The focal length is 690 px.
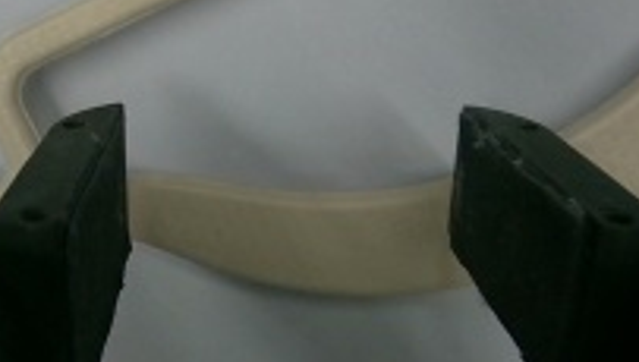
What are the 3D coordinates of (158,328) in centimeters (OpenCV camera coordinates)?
(-2.9, 2.6, 12.3)

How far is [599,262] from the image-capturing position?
0.07 metres

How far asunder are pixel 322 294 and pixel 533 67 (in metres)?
0.05

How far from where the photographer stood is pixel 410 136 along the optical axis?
11.8cm

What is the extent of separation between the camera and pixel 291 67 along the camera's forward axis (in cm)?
11.5

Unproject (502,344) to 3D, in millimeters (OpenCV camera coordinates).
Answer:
(31, 28, 126)

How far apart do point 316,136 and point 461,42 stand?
29 millimetres

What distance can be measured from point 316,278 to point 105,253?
0.05 meters

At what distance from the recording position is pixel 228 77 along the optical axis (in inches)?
4.52

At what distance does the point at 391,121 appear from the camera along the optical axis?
0.386 feet

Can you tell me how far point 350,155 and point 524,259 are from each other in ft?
0.14

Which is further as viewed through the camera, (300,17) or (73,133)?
(300,17)

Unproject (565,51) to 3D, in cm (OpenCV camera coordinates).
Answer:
(4.0, -2.2, 11.7)

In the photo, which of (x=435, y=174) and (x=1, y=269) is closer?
(x=1, y=269)

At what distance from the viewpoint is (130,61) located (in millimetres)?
114

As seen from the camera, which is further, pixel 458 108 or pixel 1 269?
pixel 458 108

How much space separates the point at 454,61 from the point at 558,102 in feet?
0.06

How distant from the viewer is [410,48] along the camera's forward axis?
11.6 cm

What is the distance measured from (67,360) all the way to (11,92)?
61mm

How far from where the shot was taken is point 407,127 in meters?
0.12

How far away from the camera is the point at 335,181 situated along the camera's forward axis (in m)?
0.12
